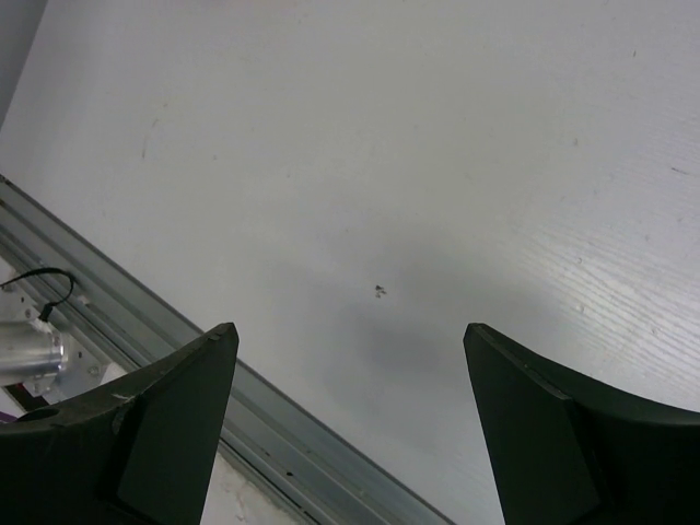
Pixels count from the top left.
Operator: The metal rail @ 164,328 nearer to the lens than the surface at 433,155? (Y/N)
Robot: N
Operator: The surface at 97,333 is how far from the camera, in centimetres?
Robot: 46.9 cm
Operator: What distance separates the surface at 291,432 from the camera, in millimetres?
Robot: 362 mm
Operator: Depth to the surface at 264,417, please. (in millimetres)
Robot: 376 mm
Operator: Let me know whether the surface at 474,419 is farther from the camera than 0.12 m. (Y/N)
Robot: Y
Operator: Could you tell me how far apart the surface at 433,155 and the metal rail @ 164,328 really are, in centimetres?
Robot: 31.1 cm
